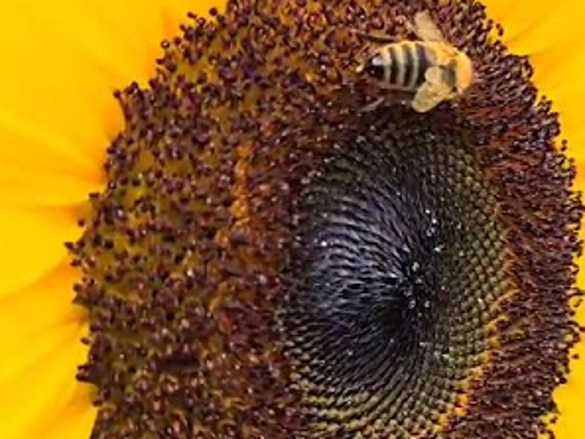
From the camera, how far is the bee at pixel [420, 65]? Reply in plain English.
It's roughly 0.234 m from the lens.
From the camera, how far is the sunflower disk spiral? Reply in plain English.
It's roughly 0.231 m from the lens.
From the camera, how far is the spot at pixel [524, 162]? Reply in plain English.
It's roughly 0.256 m from the lens.
From the camera, how far is the spot at pixel [530, 182]? Reply in plain English.
It's roughly 0.256 m from the lens.
From the camera, how far is the spot at pixel [201, 48]? Reply in plain English.
It's roughly 0.235 m from the lens.
From the camera, how far is the spot at pixel [459, 160]? Reply in plain English.
It's roughly 0.249 m from the lens.
Please estimate how far the bee at pixel [420, 65] lies from the sunflower disk spiral at pixel [329, 272]. Reply in plain English.
They're about 0.026 m apart.
Distance of the spot at pixel [201, 48] relative to the spot at pixel [524, 162]? Reply in plain English.
0.046 m
